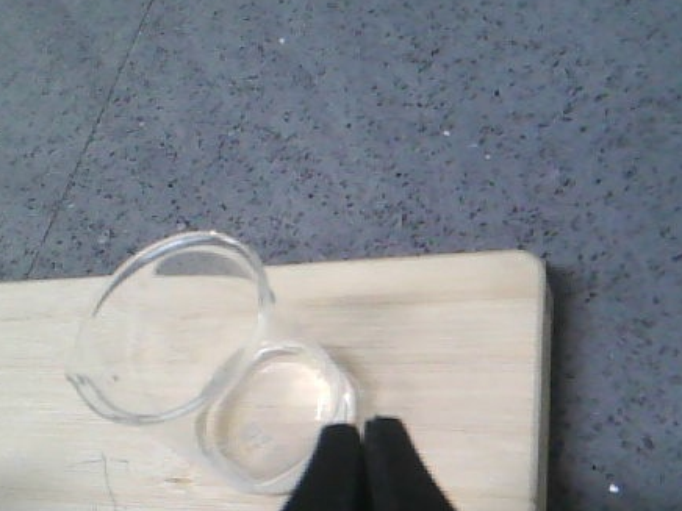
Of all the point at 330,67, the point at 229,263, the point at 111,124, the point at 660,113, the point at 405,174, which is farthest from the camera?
the point at 111,124

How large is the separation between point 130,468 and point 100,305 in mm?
67

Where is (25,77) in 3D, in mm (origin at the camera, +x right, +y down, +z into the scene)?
(-169, -96, 423)

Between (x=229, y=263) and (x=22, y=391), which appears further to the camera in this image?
(x=22, y=391)

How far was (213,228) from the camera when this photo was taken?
30.3 cm

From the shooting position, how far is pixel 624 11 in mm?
287

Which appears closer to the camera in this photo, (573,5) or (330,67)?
(573,5)

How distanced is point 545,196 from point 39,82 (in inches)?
11.29

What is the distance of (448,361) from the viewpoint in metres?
0.21

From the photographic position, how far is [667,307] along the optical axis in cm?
21.5

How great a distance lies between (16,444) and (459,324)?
5.85 inches

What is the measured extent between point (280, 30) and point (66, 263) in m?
0.14

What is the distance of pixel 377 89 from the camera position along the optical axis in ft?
1.03

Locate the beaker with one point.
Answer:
(201, 357)

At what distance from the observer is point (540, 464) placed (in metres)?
0.19

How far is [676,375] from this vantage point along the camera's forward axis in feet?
0.67

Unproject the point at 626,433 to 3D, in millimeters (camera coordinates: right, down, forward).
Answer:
(75, 47, 199)

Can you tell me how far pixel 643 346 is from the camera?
21.1cm
